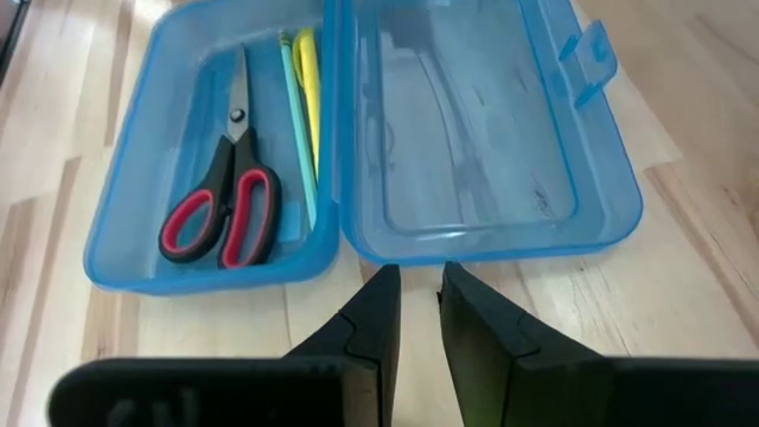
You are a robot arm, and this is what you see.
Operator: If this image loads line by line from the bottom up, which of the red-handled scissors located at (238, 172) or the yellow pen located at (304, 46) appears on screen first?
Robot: the red-handled scissors
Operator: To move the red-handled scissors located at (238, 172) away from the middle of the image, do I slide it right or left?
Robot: left
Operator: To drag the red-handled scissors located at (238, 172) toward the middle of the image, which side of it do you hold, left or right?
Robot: right
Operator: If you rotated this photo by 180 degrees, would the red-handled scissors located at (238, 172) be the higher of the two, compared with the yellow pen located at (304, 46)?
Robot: yes
